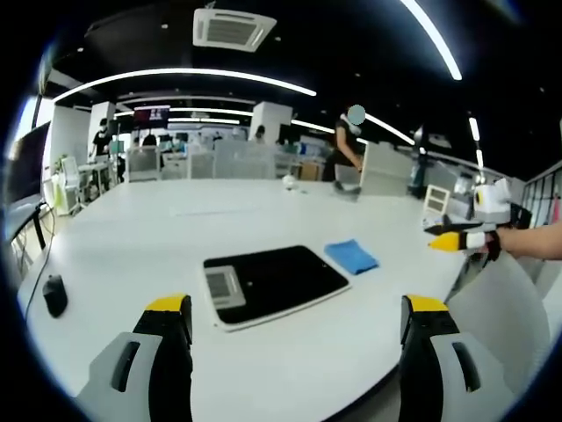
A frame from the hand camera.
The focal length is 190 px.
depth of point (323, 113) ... 490.6 centimetres
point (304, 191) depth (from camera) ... 107.9 centimetres
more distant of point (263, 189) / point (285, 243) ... point (263, 189)
